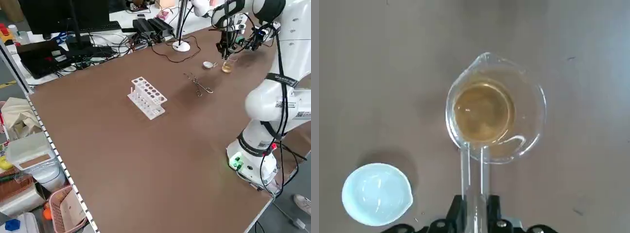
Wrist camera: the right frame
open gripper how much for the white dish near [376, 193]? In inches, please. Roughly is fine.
about 3 inches
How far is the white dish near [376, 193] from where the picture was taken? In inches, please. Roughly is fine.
about 9 inches
